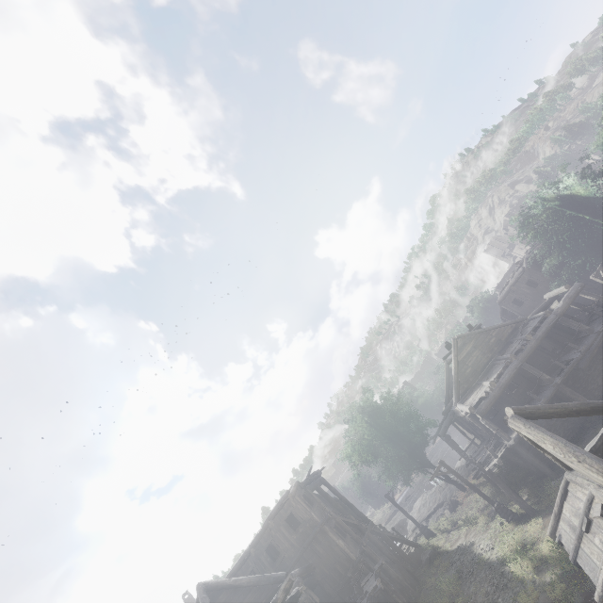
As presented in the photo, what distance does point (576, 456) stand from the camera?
7504mm

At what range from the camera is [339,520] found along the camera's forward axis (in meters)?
21.6

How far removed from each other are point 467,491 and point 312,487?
15.8 meters

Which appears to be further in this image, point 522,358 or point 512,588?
point 522,358

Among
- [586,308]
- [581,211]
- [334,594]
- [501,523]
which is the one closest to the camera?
[334,594]

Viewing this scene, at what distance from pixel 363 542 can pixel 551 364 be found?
17244mm

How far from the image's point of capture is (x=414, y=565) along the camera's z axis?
2302cm

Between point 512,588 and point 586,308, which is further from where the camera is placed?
point 586,308

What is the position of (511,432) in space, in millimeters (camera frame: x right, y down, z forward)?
(13548, 8494, 19484)

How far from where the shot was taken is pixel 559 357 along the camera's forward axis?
63.7 feet

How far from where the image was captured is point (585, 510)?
9836 mm

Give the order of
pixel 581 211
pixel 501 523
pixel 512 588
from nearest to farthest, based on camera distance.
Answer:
1. pixel 512 588
2. pixel 501 523
3. pixel 581 211

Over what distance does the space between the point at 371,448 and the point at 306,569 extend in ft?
50.4

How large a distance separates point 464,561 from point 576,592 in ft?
30.5

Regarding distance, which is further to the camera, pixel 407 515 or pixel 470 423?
pixel 407 515

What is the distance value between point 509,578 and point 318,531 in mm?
10496

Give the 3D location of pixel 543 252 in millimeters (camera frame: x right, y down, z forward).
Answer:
(21179, -4335, 26422)

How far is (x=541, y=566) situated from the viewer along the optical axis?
1341cm

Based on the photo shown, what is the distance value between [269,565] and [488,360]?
21.1 meters

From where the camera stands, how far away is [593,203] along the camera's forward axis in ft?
77.9

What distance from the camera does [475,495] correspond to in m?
25.3

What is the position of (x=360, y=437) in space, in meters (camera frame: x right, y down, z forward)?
(6.10, 14.11, 31.25)

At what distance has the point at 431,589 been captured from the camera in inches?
739
